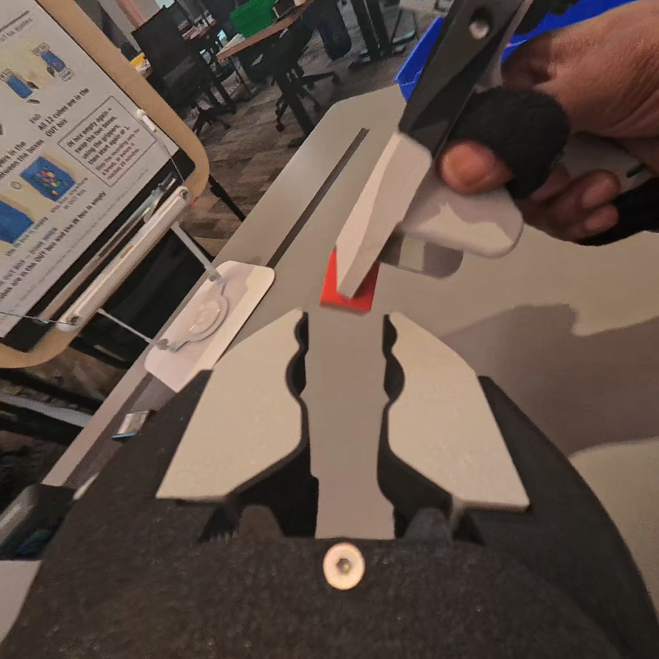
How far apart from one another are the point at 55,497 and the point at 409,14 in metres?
4.156

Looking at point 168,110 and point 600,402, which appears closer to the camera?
point 600,402

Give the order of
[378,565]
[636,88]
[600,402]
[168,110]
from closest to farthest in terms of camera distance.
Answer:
1. [378,565]
2. [636,88]
3. [600,402]
4. [168,110]

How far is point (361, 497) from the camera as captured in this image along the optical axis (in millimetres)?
272

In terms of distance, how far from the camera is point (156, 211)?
1.367 feet

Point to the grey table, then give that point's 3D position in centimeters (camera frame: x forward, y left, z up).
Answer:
[592, 372], at (23.9, -20.1, -3.3)

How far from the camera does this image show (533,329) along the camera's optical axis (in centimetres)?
27.8

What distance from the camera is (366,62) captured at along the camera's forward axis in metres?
2.929

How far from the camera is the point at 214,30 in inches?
149.06

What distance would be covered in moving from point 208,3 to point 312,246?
3270mm

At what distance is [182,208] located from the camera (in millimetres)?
424

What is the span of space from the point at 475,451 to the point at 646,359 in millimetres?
254

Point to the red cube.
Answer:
(331, 287)

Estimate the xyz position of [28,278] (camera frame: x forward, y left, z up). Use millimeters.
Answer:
(346, 295, 49)

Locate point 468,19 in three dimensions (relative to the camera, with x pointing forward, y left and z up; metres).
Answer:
(0.097, -0.041, 0.090)

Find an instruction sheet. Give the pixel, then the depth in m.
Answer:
(39, 159), 0.344 m

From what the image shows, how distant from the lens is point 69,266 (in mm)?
363

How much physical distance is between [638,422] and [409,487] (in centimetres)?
24.2

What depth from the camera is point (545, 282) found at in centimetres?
29.6

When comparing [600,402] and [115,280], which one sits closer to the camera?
[600,402]
